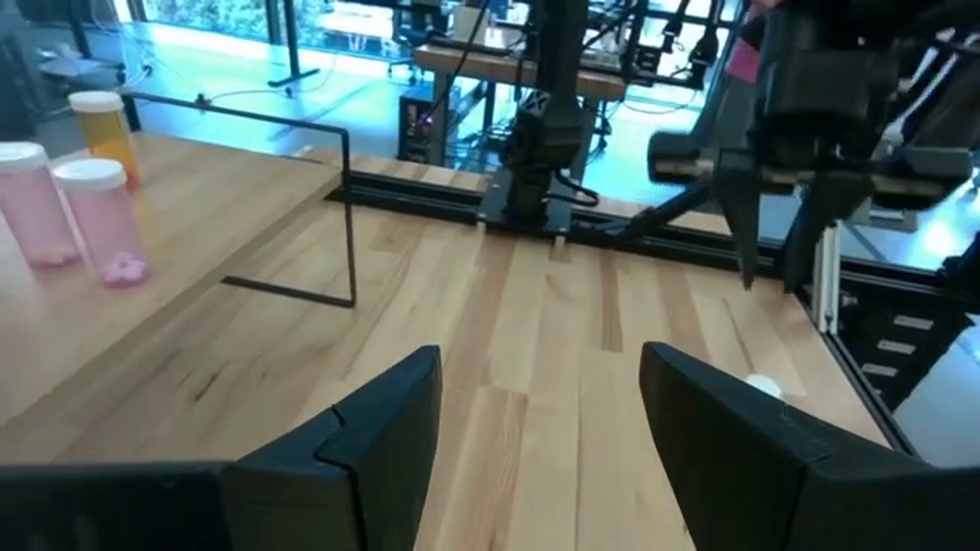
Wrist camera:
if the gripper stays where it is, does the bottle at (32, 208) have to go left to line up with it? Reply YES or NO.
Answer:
NO
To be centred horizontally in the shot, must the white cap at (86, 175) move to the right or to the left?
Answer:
Right
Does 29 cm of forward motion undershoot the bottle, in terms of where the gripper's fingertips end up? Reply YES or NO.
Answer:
NO
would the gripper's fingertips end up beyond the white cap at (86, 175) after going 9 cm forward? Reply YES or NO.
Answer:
NO
